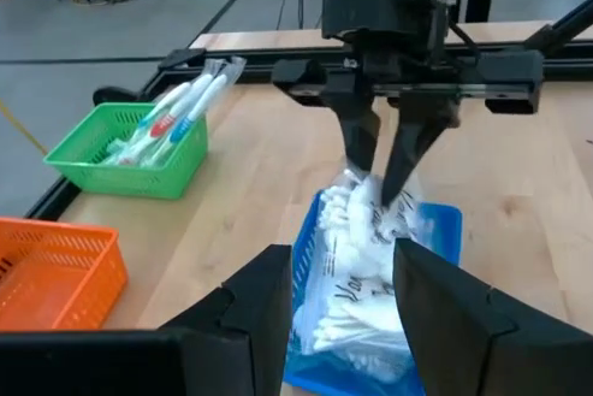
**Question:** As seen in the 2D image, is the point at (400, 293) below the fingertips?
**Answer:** yes

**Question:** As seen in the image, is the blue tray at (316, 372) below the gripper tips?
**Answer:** yes

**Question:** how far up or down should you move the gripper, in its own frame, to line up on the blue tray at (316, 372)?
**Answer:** 13.5 centimetres down

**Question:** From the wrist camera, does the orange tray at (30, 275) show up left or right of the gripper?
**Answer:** left

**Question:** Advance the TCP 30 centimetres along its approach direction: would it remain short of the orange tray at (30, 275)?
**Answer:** no

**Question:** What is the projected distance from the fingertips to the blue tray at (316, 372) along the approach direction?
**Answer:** 8.8 centimetres

